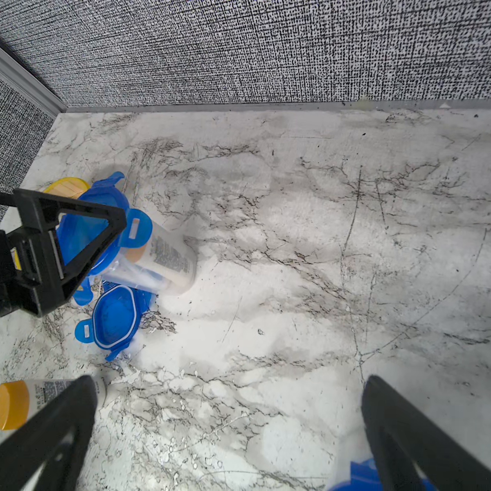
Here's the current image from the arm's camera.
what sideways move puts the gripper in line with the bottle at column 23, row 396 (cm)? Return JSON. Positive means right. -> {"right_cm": -21.0}
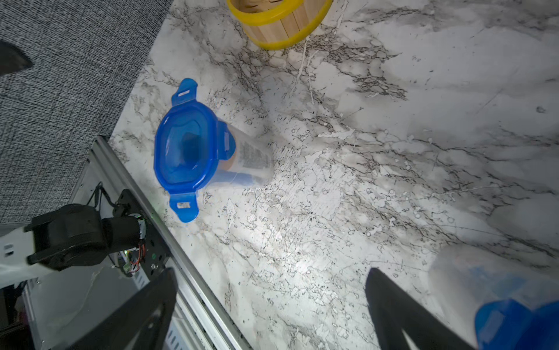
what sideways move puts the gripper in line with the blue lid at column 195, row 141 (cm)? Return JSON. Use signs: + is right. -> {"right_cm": -7.3}
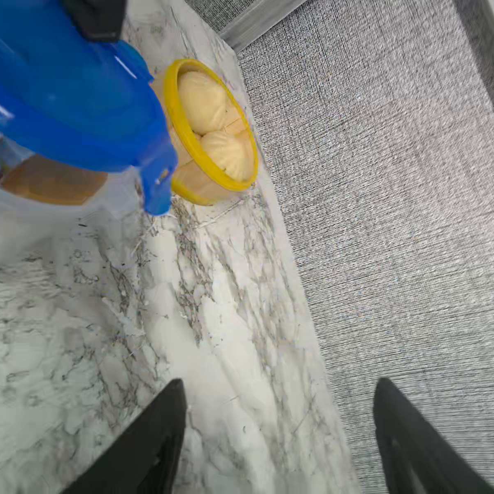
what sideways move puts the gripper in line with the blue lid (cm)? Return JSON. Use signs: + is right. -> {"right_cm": -8.4}
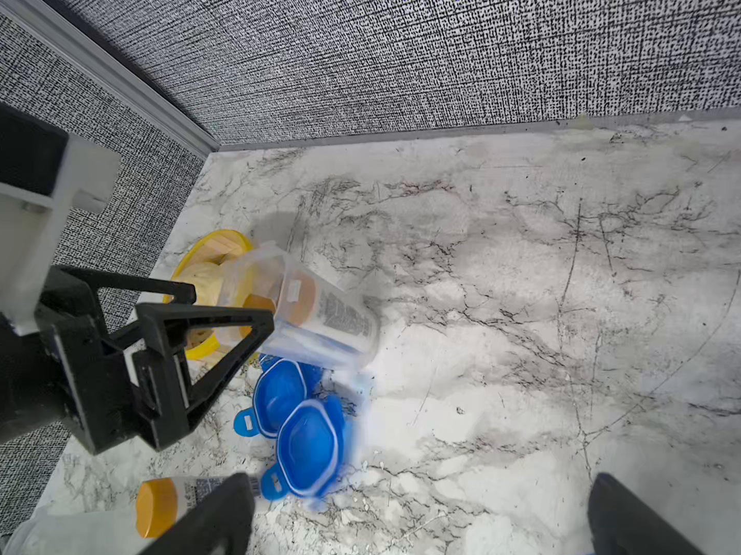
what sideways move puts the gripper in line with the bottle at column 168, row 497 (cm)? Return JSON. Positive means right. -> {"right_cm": -20.9}
